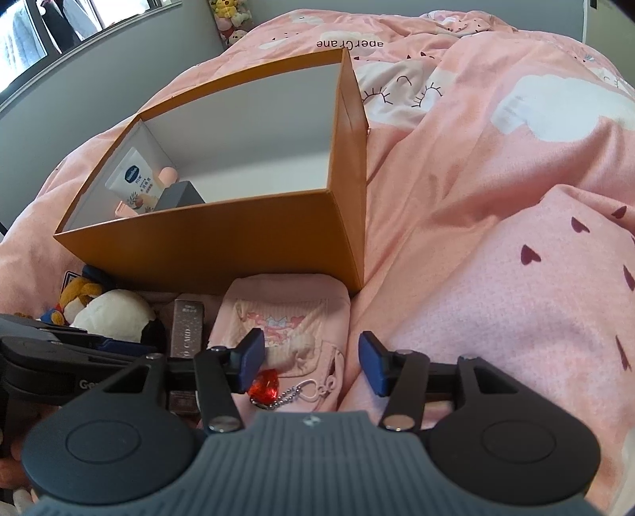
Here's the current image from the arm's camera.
Measure the dark photo-card box at <186, 329> to point <503, 59>, straight line. I need it in millimetres. Answer: 480 mm
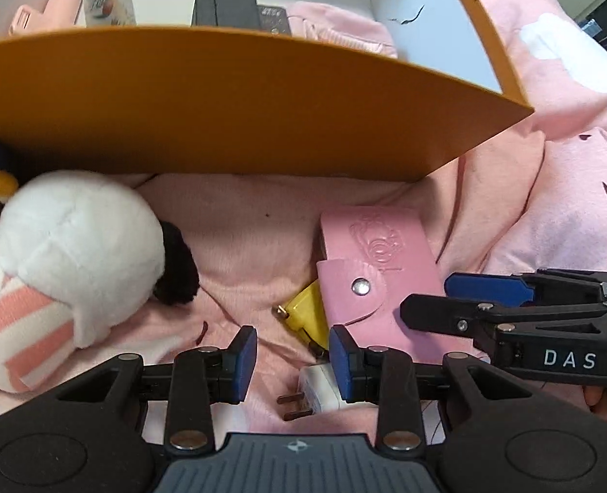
Measure the orange box at <217, 104> to the pink pouch at <334, 26>, straight line. I need it in millimetres. Answer: 143 mm
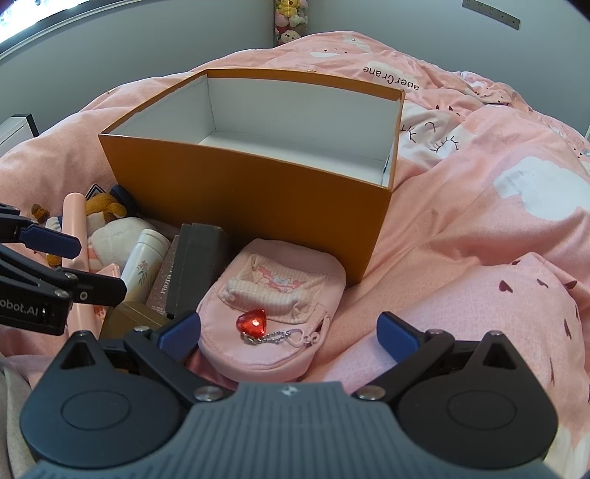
Measure the pink pouch at <273, 316> to the red heart charm at <253, 322>, straight line. I need it in millimetres. Answer: 14 mm
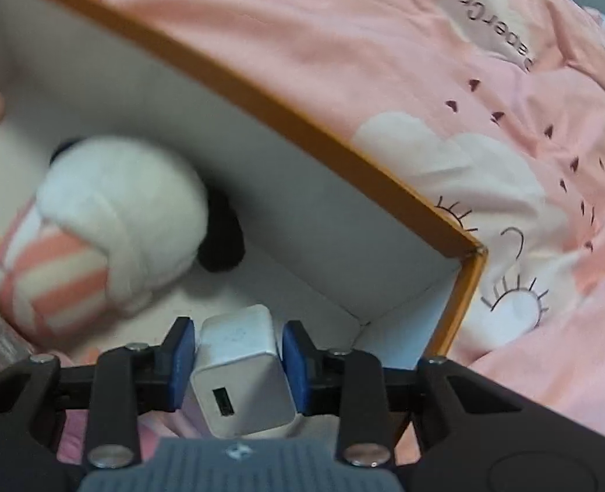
Measure the orange-rimmed white box at <248, 97> to the white USB charger at <241, 370>, straight line. I need it in millimetres. Answer: 96 mm
